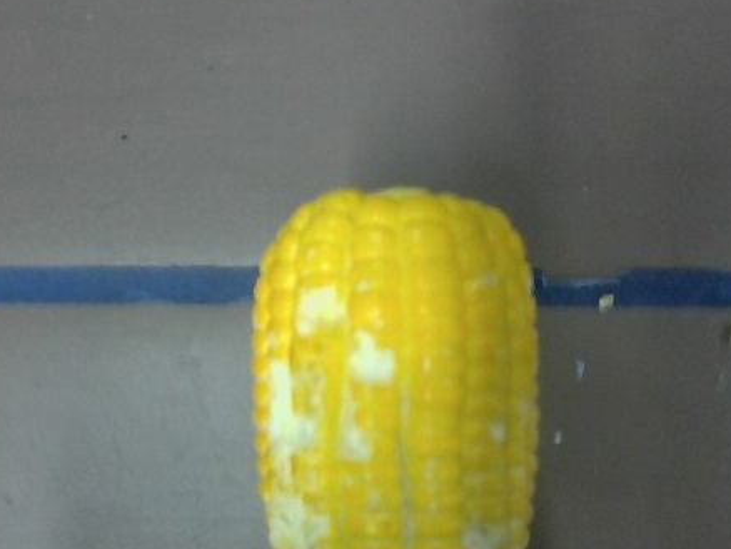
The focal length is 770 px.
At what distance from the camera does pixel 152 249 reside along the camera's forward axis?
0.21m

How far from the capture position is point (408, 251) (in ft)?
0.39

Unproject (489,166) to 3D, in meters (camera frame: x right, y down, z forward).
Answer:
(0.032, -0.028, 0.206)

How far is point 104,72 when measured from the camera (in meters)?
0.21

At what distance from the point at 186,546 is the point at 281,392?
0.11m

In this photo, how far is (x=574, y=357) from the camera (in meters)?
0.20

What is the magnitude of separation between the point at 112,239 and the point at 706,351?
159mm

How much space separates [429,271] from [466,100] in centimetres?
10.0

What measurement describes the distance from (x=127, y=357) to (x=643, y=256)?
0.14 m

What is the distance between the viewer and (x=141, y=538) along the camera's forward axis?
20.6 cm

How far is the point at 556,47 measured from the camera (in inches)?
8.12

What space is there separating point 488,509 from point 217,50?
5.69 inches

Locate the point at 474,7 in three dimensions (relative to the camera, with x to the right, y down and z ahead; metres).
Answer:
(0.028, -0.069, 0.207)

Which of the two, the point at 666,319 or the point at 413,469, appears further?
the point at 666,319

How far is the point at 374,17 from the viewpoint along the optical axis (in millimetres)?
207

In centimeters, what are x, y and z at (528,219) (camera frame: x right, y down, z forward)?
(4.2, -1.4, 20.5)

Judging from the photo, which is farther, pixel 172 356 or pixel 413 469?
pixel 172 356

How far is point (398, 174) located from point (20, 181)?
10.2 centimetres

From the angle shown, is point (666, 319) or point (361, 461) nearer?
point (361, 461)

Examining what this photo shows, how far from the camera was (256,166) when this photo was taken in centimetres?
20.7

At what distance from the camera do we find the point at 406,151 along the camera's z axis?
0.21 meters
